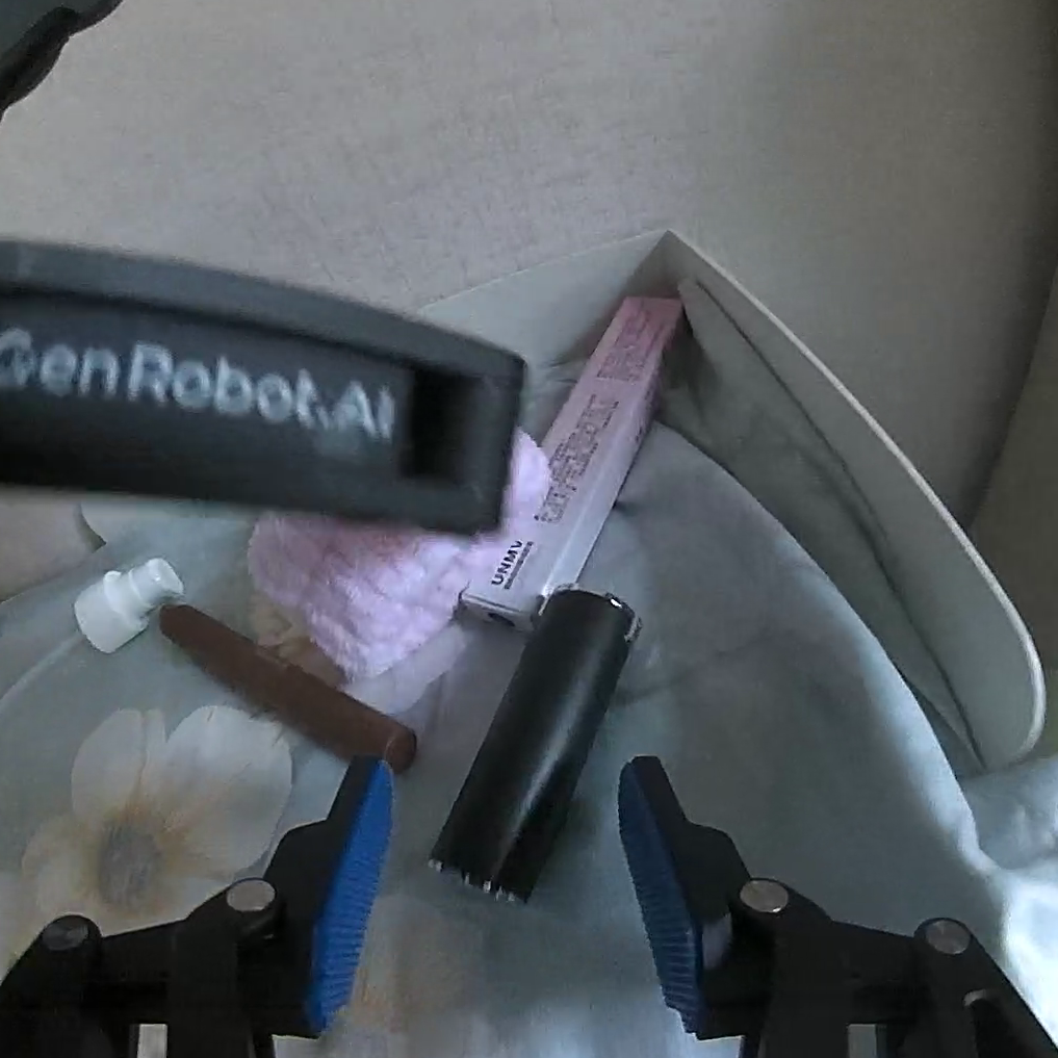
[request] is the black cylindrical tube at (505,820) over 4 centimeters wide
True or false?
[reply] False.
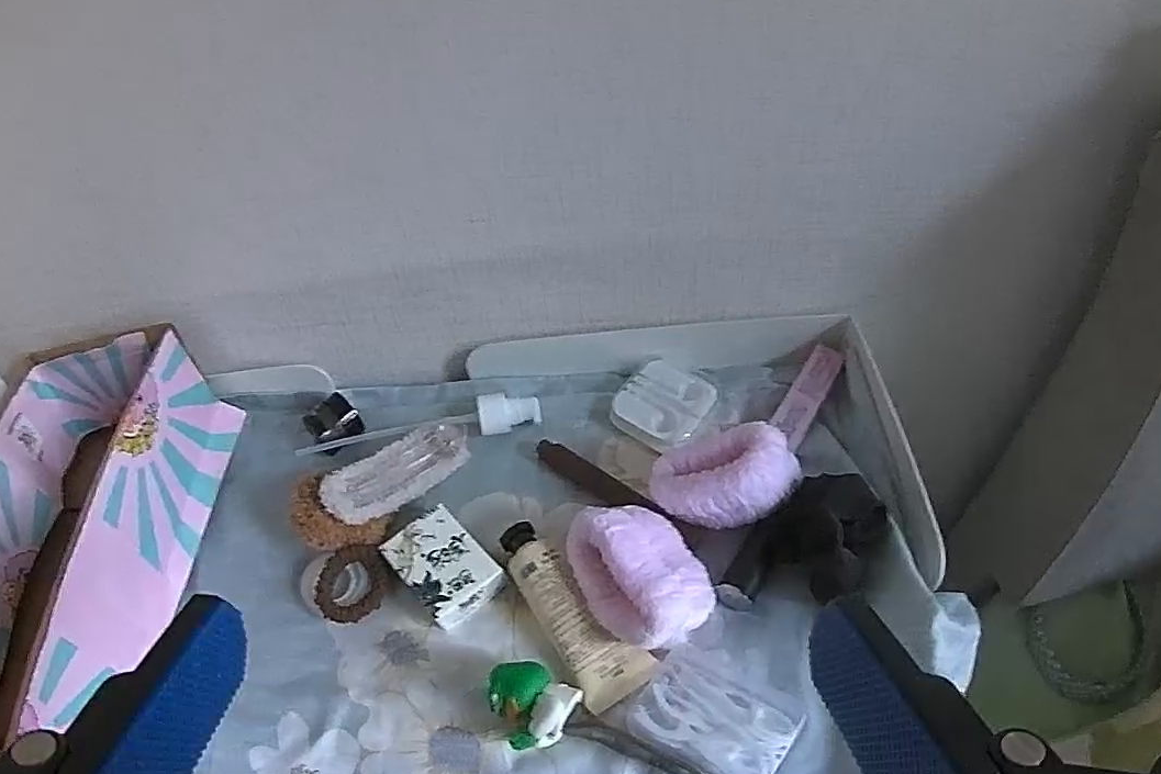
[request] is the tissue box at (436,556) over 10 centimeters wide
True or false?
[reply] False.
